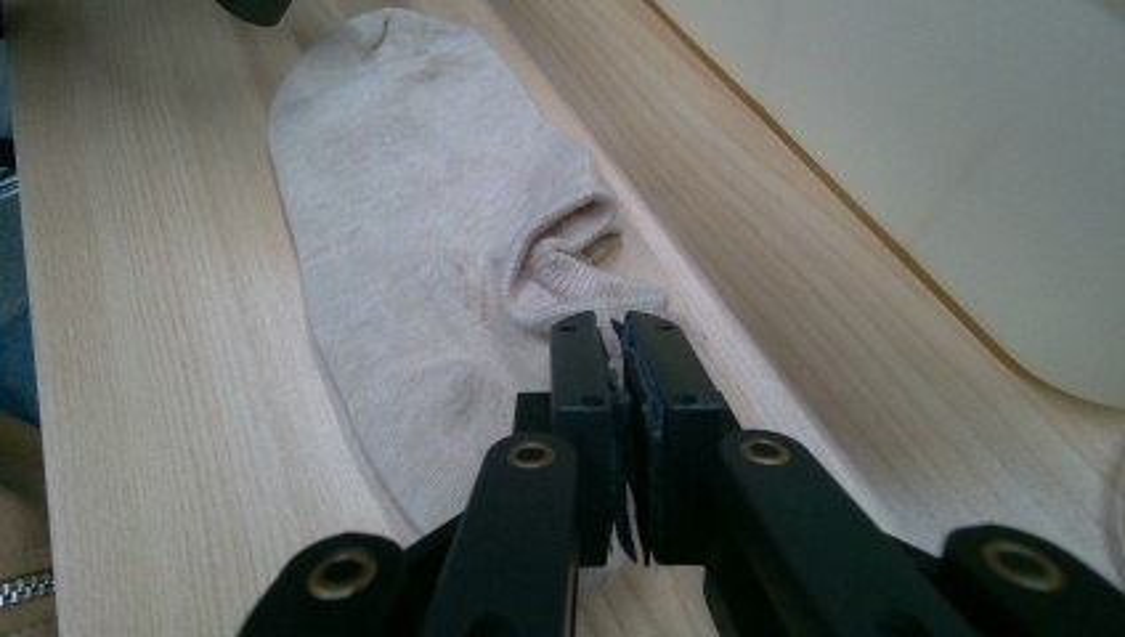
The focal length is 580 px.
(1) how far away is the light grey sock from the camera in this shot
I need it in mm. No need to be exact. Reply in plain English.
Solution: It's about 157 mm away.
